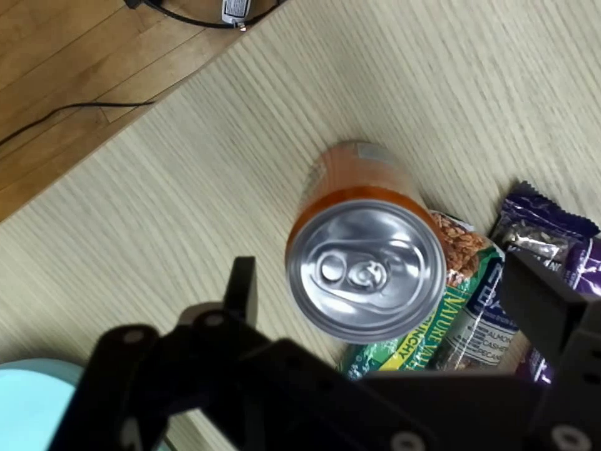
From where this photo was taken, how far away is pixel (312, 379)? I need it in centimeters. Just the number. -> 8.8
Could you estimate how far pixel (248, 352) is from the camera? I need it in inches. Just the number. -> 3.8
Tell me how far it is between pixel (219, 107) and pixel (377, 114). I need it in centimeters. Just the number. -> 8.3
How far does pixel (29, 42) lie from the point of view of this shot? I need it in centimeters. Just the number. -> 98.3
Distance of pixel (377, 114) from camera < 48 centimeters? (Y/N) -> Y
